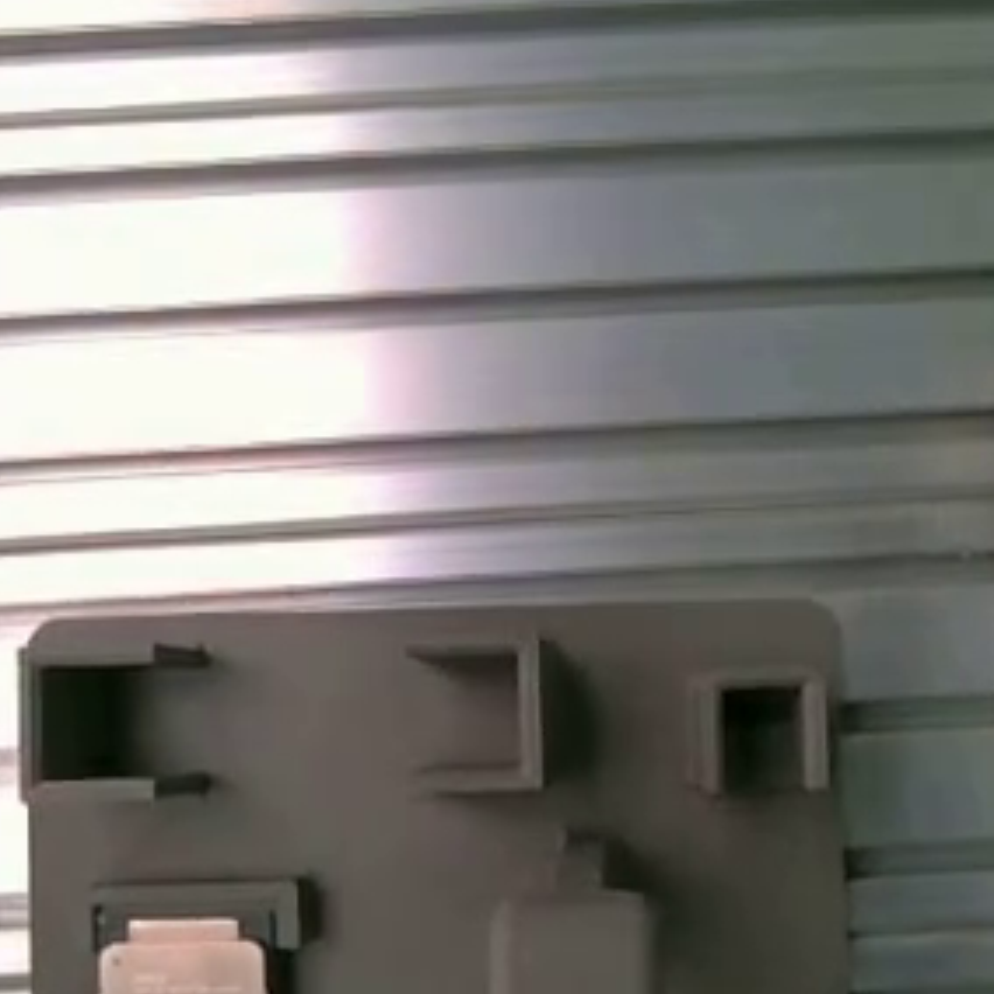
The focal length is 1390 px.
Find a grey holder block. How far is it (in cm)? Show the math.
Pixel: (757, 719)
Edge pixels: (691, 733), (831, 733)
Apparent size = 831 - 691 = 140 px
Actual size ≈ 3.4 cm
Depth = focal length * actual size / apparent size = 1390 * 3.4 / 140 = 33.8 cm
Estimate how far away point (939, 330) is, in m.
0.386
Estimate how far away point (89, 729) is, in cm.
36.2
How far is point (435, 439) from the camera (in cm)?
38.3
